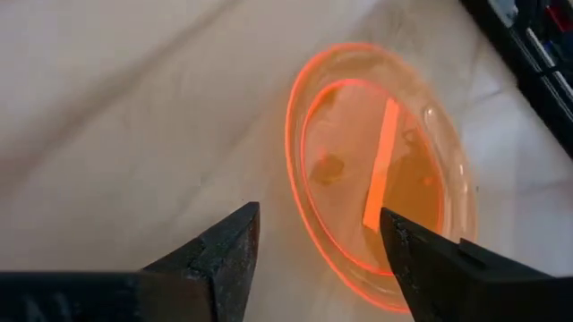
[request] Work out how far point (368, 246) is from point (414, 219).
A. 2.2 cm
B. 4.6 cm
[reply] B.
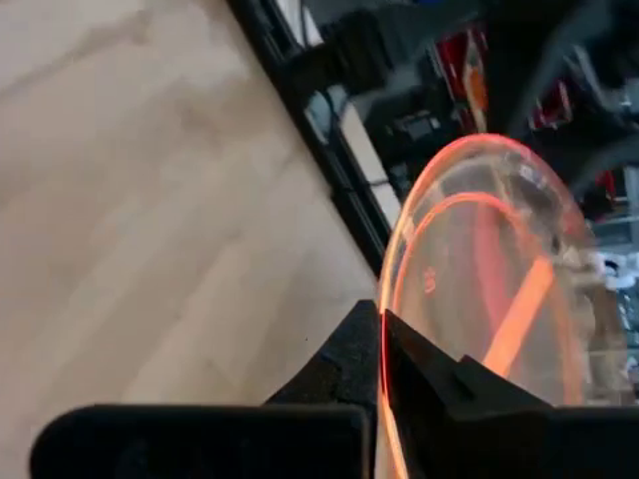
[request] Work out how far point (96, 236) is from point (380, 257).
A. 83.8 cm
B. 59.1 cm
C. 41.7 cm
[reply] C.
